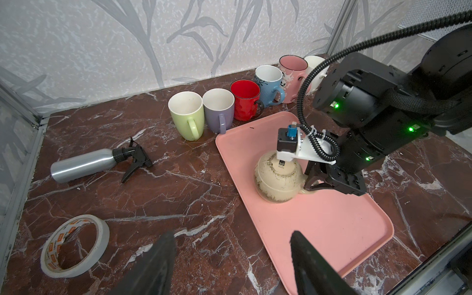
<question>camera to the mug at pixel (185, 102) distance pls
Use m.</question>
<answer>0.433</answer>
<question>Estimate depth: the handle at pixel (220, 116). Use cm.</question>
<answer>42.1</answer>
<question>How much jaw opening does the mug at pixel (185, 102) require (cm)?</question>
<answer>7.4</answer>
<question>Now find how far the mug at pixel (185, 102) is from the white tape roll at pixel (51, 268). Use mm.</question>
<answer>381</answer>
